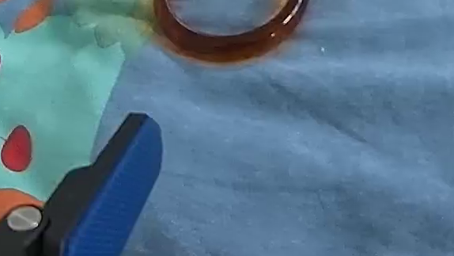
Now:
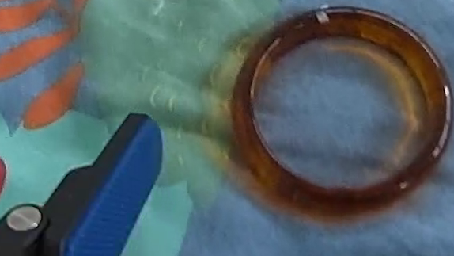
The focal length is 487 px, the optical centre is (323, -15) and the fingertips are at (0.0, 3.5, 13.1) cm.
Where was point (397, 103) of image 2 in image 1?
out of view
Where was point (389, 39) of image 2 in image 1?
out of view
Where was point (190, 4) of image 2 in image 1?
out of view
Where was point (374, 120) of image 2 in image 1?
out of view
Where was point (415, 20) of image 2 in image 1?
out of view
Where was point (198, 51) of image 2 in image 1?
out of view
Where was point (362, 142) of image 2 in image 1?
[244, 13]
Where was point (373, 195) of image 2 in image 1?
[246, 41]
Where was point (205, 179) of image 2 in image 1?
[134, 41]
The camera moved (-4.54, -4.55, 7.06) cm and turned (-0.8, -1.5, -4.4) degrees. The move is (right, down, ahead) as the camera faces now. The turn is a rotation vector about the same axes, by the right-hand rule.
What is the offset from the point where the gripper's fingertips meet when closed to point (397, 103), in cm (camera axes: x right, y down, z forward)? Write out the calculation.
Same point in image 1: out of view, so can't triangulate
Depth by eye ≈ 16.5 cm
Right of the camera = (x − centre x) × depth / focal length = (397 − 323) × 16.5 / 487 = 2.5 cm
Down from the camera = (y − centre y) × depth / focal length = (103 − (-15)) × 16.5 / 487 = 4.0 cm
From the fingertips = (right, down, depth) − fingertips = (2.5, 4.0, 16.5) − (0.0, 3.5, 13.1) = (2.5, 0.5, 3.4) cm
Between the fingers? no
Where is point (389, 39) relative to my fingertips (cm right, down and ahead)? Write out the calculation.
Same point in image 1: out of view, so can't triangulate
Depth by eye ≈ 17.8 cm
Right of the camera = (x − centre x) × depth / focal length = (389 − 323) × 17.8 / 487 = 2.4 cm
Down from the camera = (y − centre y) × depth / focal length = (39 − (-15)) × 17.8 / 487 = 2.0 cm
From the fingertips = (right, down, depth) − fingertips = (2.4, 2.0, 17.8) − (0.0, 3.5, 13.1) = (2.4, -1.5, 4.7) cm
Between the fingers? no
